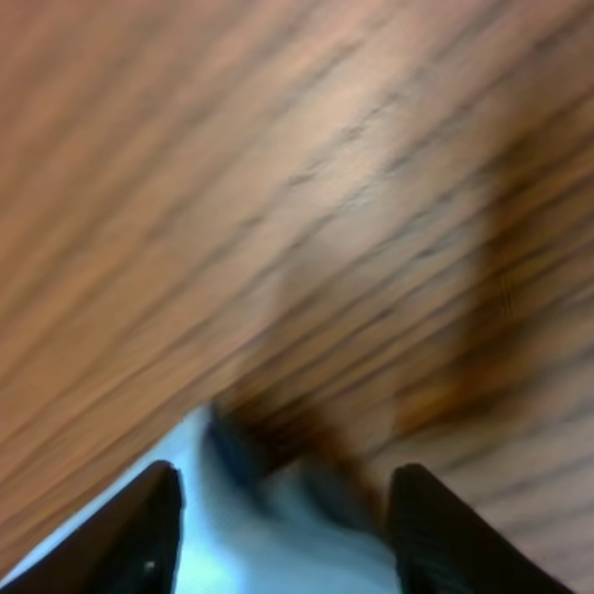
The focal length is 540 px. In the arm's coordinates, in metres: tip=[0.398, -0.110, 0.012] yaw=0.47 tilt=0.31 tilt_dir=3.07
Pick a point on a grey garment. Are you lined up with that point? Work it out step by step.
Grey garment: pixel (276, 551)
Spot straight below the gripper: (307, 437)
Error right in the image ≈ -0.005 m
Error up in the image ≈ -0.022 m
Image right, in the arm's axes = (cos(yaw), sin(yaw)) = (cos(0.47), sin(0.47)) = (0.892, 0.453)
Image up, in the arm's axes = (-sin(yaw), cos(yaw)) = (-0.453, 0.892)
Move = error right × image right + error up × image up = -0.005 × (0.892, 0.453) + (-0.022) × (-0.453, 0.892) = (0.006, -0.022) m
Target = tip + move = (0.398, -0.110) + (0.006, -0.022) = (0.404, -0.132) m
Length of the move = √(0.006² + (-0.022)²) = 0.023 m
Lined up (within 0.02 m)? 0.023 ≥ 0.02, so no
